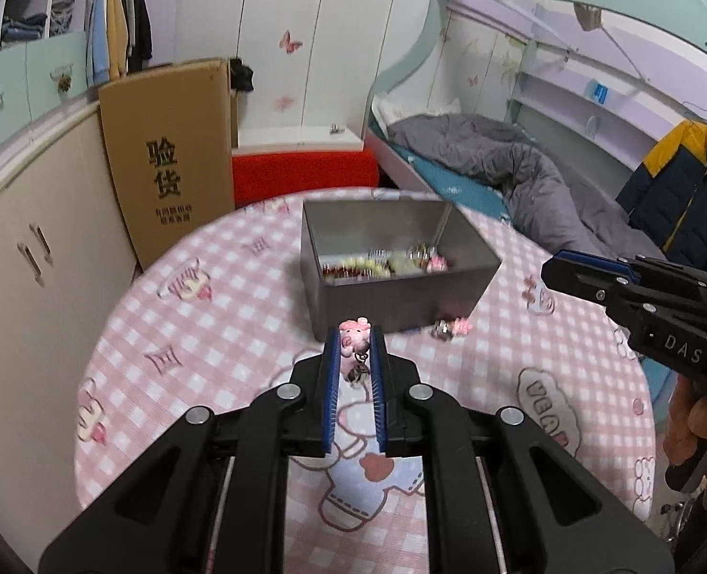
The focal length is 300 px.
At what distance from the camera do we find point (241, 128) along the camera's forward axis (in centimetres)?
138.8

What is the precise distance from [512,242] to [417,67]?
1.616 m

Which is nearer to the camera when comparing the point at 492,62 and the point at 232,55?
the point at 232,55

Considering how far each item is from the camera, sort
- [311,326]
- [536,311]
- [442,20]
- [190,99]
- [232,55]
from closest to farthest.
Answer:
[311,326] → [536,311] → [190,99] → [232,55] → [442,20]

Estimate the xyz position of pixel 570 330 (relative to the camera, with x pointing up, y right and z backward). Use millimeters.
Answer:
(-54, 239, -262)

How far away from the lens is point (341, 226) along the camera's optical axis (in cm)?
25.9

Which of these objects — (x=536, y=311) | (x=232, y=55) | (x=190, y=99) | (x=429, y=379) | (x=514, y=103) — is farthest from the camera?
(x=514, y=103)

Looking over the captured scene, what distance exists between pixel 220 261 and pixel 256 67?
147.4 cm

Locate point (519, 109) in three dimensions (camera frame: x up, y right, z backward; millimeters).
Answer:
(1337, 1291, -1715)

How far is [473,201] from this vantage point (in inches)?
41.09

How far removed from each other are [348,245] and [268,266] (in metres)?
0.077

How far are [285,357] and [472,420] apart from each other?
0.540 ft

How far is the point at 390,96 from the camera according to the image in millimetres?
1494

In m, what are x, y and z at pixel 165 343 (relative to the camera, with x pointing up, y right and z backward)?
(-0.047, -0.145, -0.193)

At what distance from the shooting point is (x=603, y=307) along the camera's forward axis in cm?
29.7

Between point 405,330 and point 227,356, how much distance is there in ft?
0.460

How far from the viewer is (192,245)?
0.269 metres

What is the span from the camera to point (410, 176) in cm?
124.9

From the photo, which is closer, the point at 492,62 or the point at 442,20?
the point at 442,20

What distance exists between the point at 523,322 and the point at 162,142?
1035 millimetres

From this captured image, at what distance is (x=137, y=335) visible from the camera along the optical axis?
0.191m

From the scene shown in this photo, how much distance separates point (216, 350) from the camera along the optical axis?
201 mm
